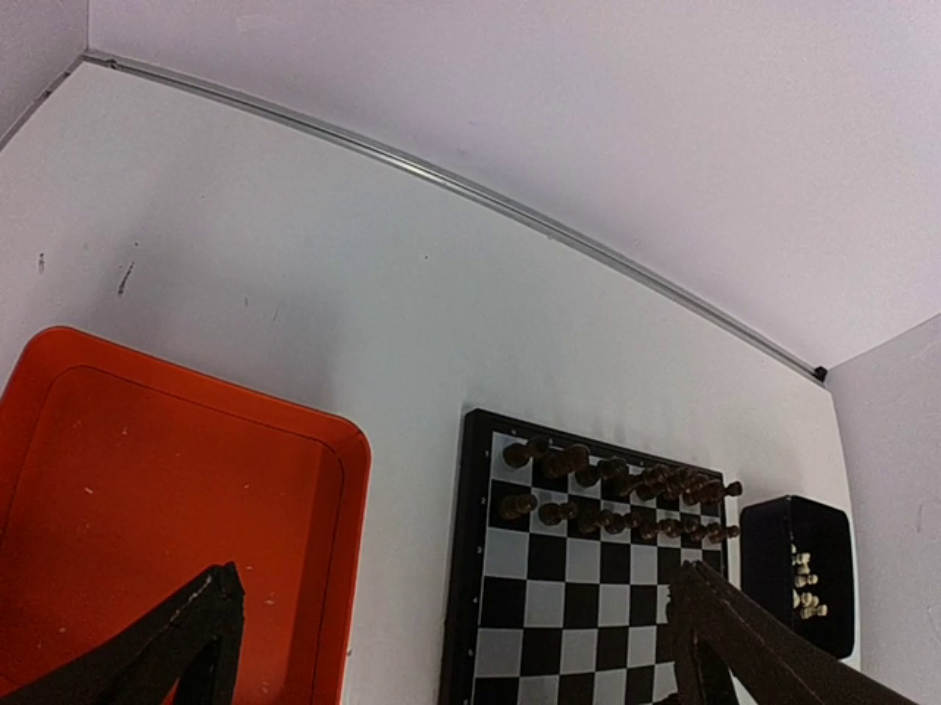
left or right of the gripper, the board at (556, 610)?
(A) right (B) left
(A) right
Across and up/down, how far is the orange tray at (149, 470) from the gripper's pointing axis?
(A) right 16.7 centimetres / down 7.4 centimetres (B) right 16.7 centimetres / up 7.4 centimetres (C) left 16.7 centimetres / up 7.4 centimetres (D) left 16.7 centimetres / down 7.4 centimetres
(D) left 16.7 centimetres / down 7.4 centimetres
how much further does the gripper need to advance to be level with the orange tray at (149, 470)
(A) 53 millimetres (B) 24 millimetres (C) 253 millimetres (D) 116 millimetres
(D) 116 millimetres
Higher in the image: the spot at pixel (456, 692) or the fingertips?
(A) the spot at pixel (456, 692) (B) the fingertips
(B) the fingertips
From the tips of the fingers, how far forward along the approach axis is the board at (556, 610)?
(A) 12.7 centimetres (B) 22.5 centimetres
(A) 12.7 centimetres
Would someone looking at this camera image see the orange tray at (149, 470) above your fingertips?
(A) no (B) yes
(B) yes
